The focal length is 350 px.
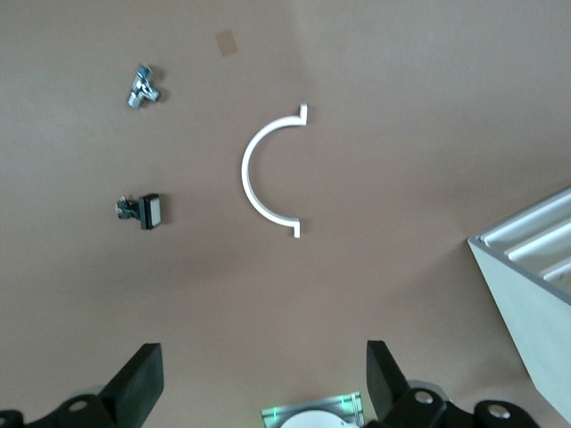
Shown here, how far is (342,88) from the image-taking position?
1.644 feet

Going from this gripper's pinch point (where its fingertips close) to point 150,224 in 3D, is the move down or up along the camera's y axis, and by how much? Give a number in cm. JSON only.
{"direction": "up", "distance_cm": 5.3}

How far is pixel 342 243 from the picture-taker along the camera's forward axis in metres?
0.568

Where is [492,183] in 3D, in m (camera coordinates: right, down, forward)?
(0.326, -0.056, 0.550)

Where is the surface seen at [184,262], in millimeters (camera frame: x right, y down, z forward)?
(-171, 73, 566)

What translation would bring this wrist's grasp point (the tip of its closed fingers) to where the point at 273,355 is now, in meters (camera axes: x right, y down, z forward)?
(-0.016, 0.185, 0.456)

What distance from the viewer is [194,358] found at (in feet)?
2.024

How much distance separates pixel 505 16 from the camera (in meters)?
0.482

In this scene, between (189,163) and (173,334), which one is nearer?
(189,163)

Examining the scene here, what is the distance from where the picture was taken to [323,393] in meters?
0.648

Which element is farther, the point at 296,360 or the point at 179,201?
the point at 296,360

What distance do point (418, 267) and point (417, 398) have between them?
51.6 cm

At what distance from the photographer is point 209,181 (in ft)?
1.744

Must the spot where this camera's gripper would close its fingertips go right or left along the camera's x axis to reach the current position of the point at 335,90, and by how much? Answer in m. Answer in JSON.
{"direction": "right", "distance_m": 0.078}

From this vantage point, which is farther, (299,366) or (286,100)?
(299,366)

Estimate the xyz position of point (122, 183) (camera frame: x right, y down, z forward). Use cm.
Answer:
(-25.3, -5.3, 52.7)

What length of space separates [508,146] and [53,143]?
69.2 cm

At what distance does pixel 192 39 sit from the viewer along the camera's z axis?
1.558ft

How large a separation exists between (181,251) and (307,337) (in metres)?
0.265

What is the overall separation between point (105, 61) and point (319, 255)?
427mm

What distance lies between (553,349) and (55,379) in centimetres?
79.9

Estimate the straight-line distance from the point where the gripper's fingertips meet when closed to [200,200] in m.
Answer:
0.406

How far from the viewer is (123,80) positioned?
0.486 metres

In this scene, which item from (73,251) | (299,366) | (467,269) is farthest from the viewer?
(299,366)

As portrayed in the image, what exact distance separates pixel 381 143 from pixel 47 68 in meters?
0.488

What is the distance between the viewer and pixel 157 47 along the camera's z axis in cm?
47.6

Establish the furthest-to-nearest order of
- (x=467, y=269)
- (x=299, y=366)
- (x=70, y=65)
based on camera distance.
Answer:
(x=299, y=366) → (x=467, y=269) → (x=70, y=65)
